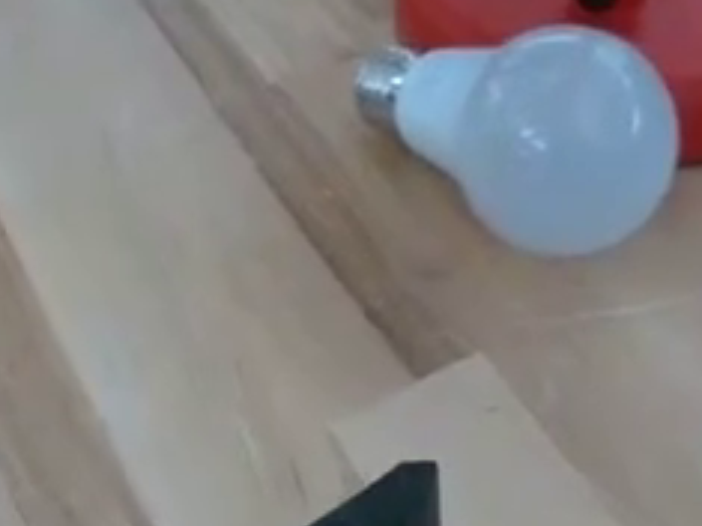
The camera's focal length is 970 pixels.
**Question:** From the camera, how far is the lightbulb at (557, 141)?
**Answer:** 23.3 centimetres

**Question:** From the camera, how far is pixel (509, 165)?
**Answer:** 23.6 centimetres

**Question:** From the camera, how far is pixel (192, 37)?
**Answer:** 33.6 centimetres

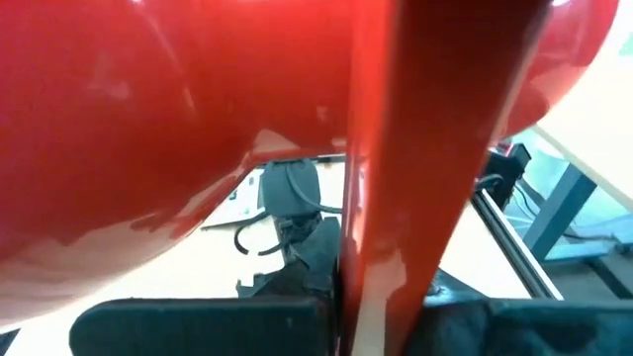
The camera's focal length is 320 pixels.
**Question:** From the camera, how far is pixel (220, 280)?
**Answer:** 43.1 centimetres

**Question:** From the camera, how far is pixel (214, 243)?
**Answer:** 47.0 centimetres

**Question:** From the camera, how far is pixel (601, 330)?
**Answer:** 3.4 centimetres

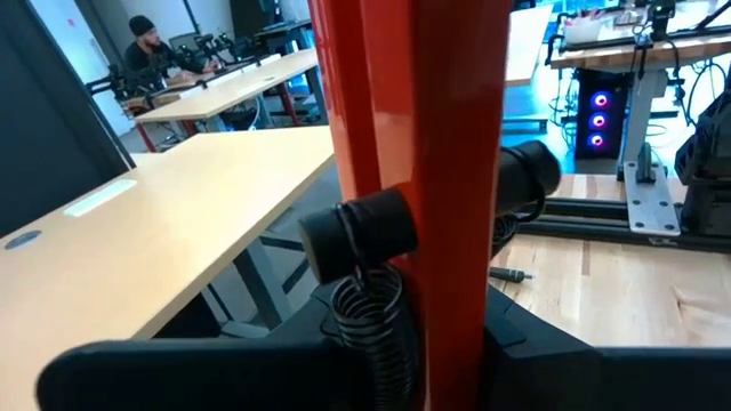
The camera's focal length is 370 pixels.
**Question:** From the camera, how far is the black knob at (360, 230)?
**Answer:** 5.1 centimetres

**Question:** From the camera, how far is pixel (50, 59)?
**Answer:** 103.0 centimetres

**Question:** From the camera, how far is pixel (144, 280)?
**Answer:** 63.6 centimetres

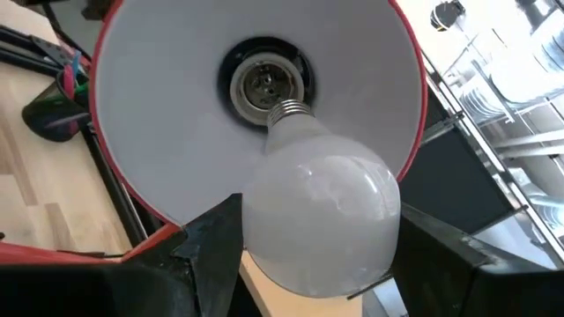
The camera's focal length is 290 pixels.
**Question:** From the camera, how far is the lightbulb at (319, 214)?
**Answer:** 8.3 centimetres

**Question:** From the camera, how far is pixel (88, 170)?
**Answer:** 52.6 centimetres

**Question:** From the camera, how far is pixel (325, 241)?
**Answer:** 8.3 centimetres

